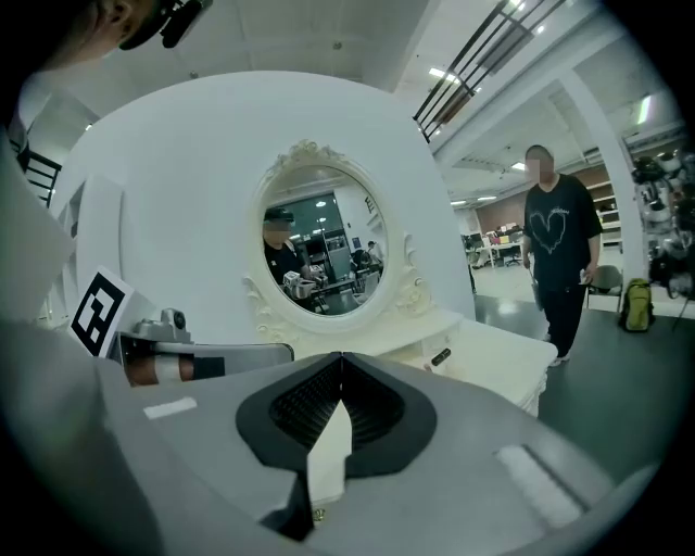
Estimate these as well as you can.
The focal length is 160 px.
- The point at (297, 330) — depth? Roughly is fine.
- around 53cm
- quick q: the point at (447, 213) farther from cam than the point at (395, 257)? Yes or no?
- yes
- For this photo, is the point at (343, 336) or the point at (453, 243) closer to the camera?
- the point at (343, 336)
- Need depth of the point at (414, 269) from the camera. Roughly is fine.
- around 58cm
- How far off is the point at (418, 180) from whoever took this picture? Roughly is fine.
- around 64cm
